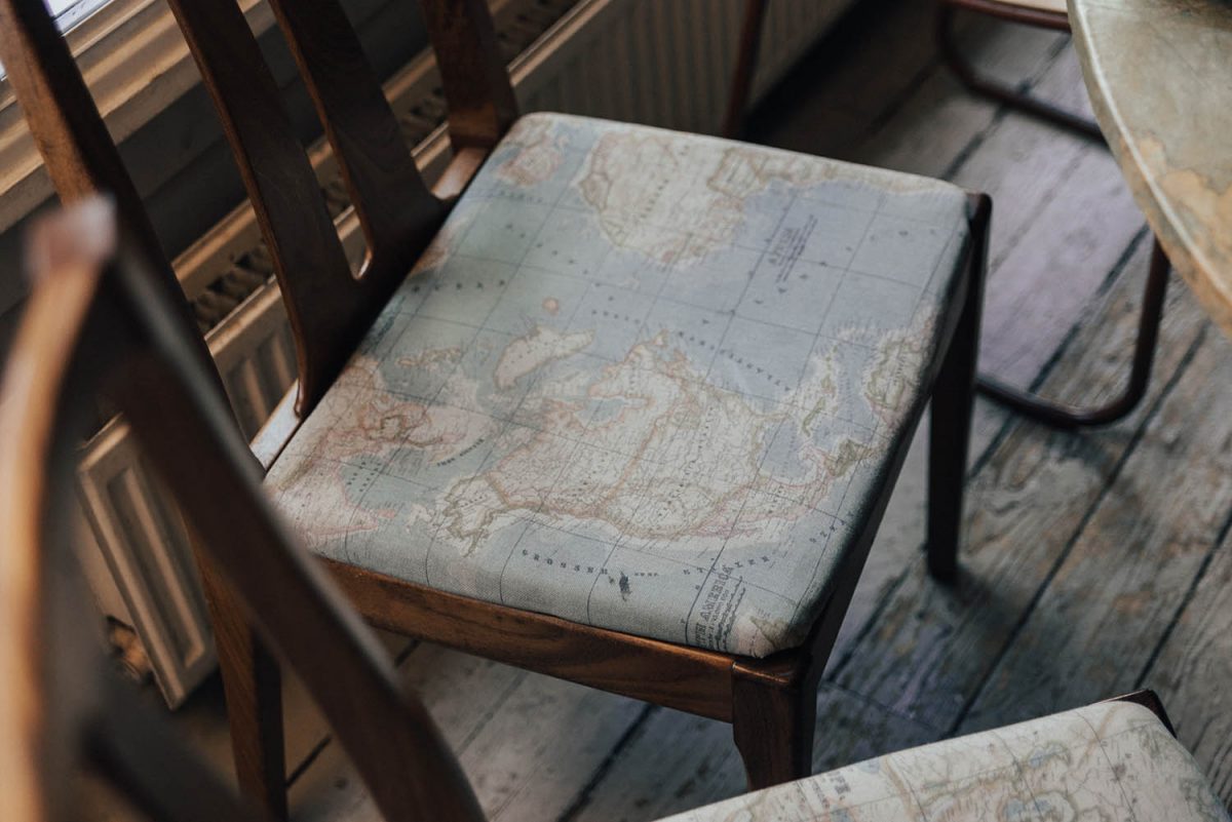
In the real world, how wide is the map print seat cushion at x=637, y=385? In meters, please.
0.42
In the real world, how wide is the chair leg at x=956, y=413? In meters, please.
0.03
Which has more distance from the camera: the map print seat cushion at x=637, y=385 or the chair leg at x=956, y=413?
chair leg
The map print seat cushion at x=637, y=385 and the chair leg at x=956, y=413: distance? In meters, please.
0.40
